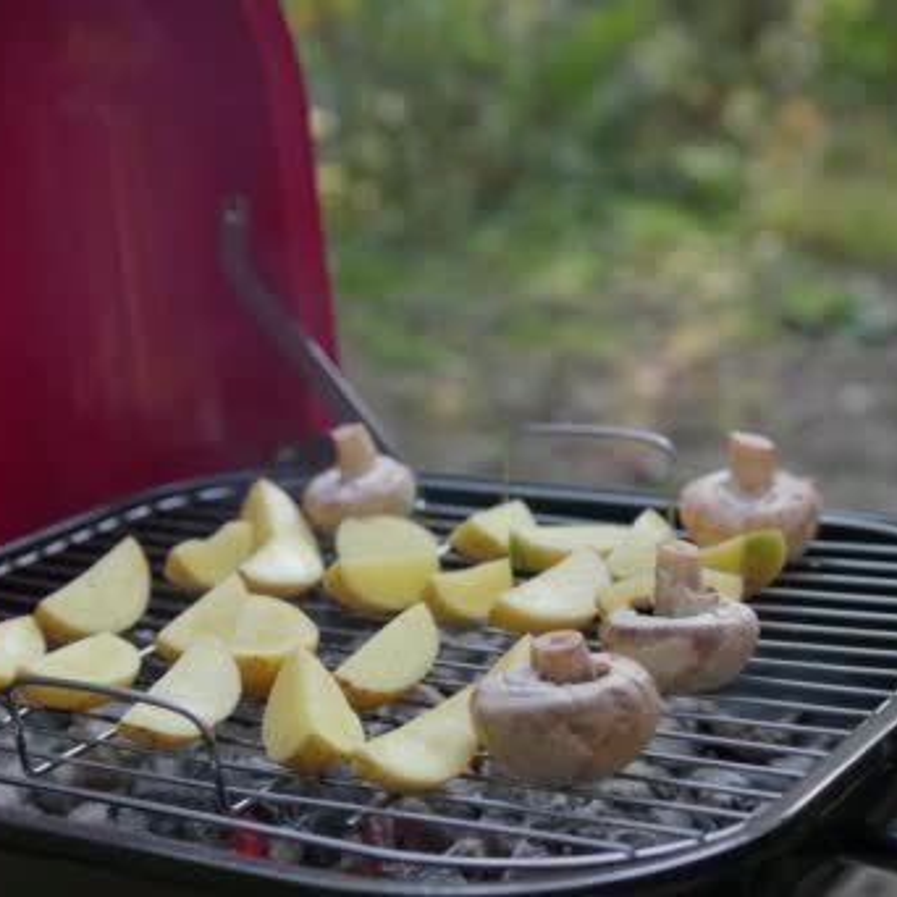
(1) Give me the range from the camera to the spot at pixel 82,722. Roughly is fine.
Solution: 905 mm.
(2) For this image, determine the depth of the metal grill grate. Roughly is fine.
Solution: 833 mm.
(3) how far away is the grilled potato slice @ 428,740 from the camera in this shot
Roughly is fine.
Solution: 834 mm.
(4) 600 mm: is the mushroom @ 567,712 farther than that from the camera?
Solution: Yes.
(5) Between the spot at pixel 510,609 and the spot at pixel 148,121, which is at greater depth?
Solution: The spot at pixel 148,121.
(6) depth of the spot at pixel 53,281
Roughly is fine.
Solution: 1118 mm.
